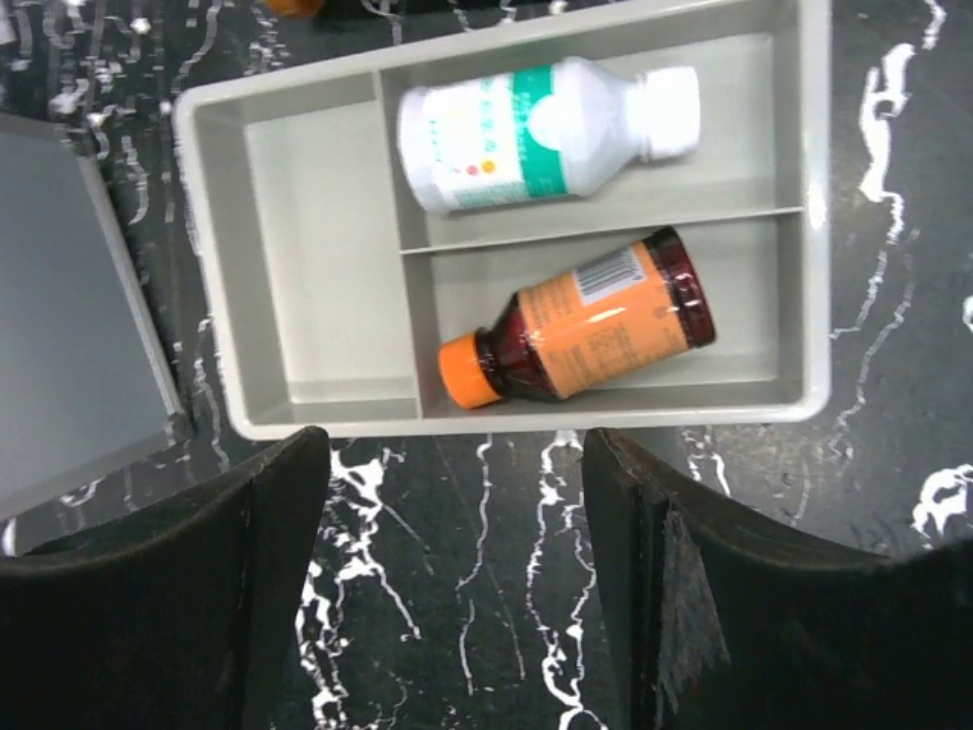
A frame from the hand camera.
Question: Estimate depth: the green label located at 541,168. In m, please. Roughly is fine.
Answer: 0.20 m.

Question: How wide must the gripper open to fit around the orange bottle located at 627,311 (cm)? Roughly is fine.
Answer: 4 cm.

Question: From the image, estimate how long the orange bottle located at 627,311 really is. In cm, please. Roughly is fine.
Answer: 10 cm.

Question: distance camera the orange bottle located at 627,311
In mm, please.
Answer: 200 mm.

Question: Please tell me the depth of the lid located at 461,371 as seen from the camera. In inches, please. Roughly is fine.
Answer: 9 in.

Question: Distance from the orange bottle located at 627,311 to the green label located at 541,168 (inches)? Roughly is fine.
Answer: 2 in.

